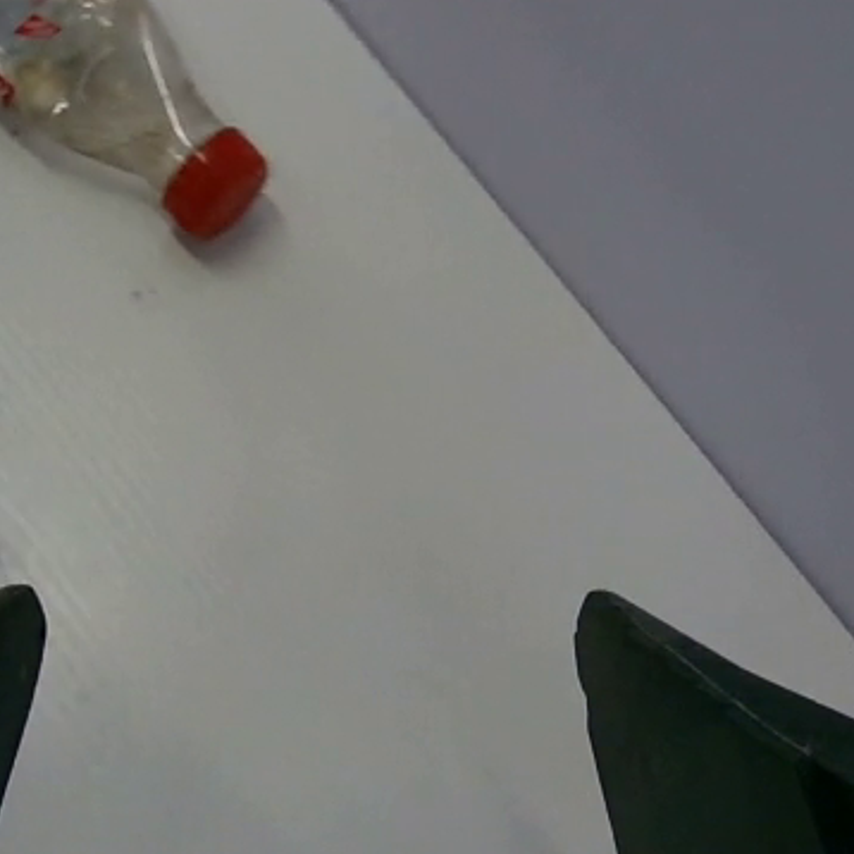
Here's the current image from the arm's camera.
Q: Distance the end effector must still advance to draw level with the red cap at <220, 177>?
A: 21.4 centimeters
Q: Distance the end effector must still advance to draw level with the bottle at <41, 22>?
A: 25.4 centimeters
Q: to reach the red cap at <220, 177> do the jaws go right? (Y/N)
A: N
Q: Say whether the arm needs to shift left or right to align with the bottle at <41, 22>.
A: left
